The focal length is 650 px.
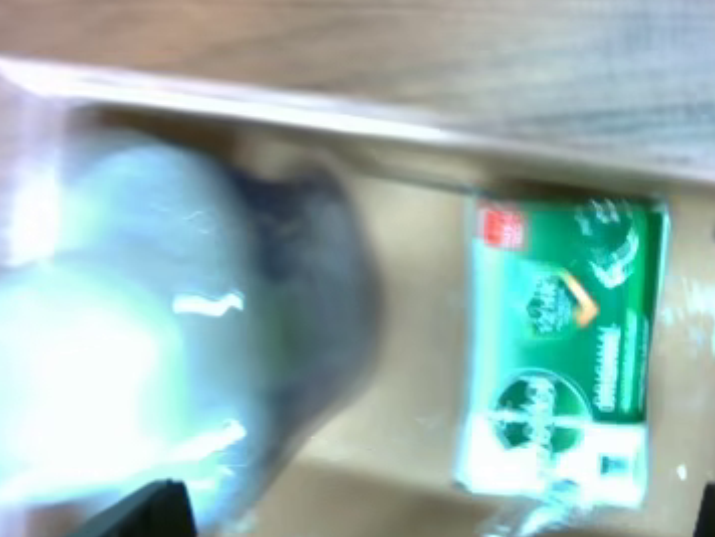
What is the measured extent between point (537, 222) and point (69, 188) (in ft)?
0.38

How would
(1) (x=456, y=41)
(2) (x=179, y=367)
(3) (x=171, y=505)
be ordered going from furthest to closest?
(1) (x=456, y=41)
(2) (x=179, y=367)
(3) (x=171, y=505)

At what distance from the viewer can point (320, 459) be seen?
0.776ft

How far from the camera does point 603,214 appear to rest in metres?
0.18

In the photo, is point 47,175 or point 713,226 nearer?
point 47,175

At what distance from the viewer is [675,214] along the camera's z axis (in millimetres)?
194

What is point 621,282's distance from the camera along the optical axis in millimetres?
175

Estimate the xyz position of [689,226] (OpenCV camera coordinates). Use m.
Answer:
(0.104, -0.013, 0.193)

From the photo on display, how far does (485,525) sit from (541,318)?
0.278ft

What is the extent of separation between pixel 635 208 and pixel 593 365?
0.05 m

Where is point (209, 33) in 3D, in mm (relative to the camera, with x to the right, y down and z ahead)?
(-51, -82, 237)

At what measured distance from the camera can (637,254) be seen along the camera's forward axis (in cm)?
17.4

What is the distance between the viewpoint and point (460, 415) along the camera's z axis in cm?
22.0

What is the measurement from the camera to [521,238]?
18.3 cm

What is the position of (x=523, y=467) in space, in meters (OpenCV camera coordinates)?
(0.050, 0.059, 0.189)

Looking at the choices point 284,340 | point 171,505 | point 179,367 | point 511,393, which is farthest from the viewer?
point 511,393

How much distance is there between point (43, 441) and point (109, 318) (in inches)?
0.85

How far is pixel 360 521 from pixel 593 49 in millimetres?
179

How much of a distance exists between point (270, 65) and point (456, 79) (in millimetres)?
66

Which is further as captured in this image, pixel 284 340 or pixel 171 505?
pixel 284 340

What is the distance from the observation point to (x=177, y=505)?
0.10 meters

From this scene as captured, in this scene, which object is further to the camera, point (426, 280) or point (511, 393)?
point (426, 280)

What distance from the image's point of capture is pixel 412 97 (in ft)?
0.71
